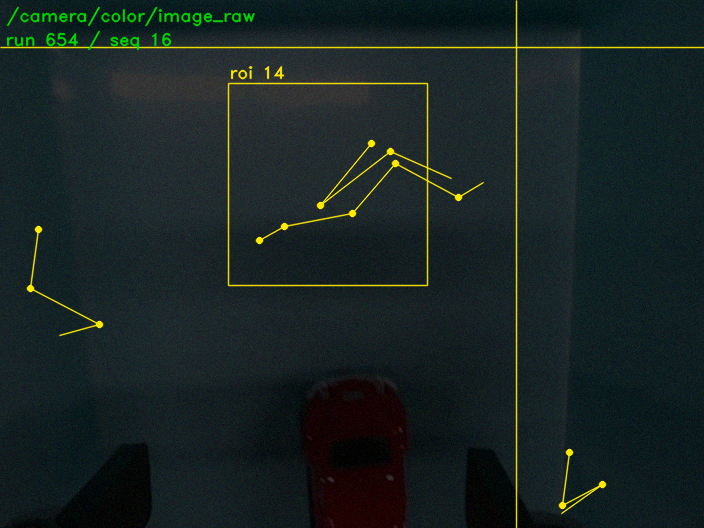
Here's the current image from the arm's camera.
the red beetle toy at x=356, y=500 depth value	0.214 meters
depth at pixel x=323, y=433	0.213 meters
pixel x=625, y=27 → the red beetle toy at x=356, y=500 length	0.207 meters
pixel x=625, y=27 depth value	0.198 meters
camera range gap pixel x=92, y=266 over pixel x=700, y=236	0.056 meters
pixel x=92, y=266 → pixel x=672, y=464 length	0.237 meters
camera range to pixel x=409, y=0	0.198 meters
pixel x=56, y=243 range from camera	0.212 meters
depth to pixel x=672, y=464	0.188 meters
